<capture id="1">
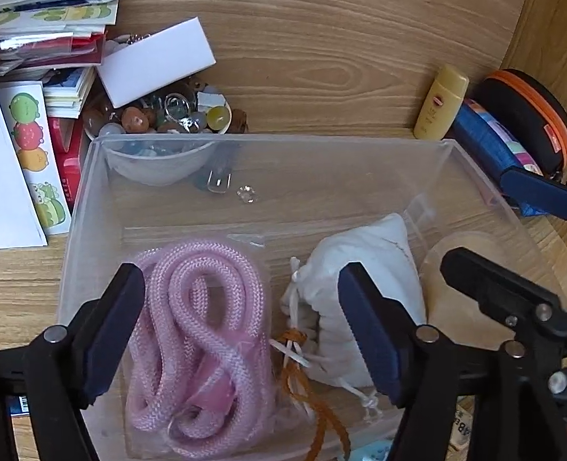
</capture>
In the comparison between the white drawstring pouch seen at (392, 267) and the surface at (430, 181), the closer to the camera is the white drawstring pouch seen at (392, 267).
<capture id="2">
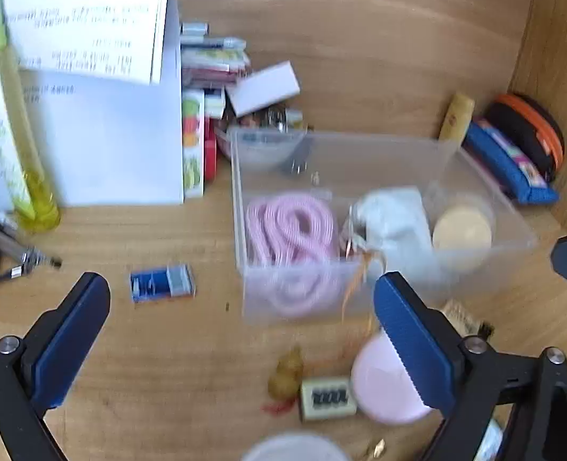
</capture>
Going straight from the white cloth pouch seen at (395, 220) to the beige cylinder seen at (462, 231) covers 2 in.
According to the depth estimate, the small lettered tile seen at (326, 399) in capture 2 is 7 in from the camera.
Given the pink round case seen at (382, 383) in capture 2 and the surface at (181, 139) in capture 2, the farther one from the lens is the surface at (181, 139) in capture 2.
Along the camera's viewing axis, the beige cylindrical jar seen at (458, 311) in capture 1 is 6 in out.
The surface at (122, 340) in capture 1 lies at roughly 3 in from the camera.
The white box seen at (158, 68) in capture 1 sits 7 in from the camera.
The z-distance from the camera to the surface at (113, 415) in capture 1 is 5 in.
